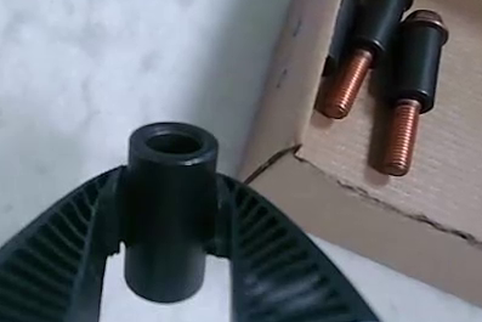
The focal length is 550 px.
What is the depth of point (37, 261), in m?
0.10
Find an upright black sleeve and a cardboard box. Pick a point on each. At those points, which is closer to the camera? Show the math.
Upright black sleeve: pixel (171, 207), depth ~ 11.9 cm
Cardboard box: pixel (321, 12), depth ~ 18.0 cm
Comparison: 11.9 < 18.0
Closer: upright black sleeve
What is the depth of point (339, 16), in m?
0.22
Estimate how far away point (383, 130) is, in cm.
21.5
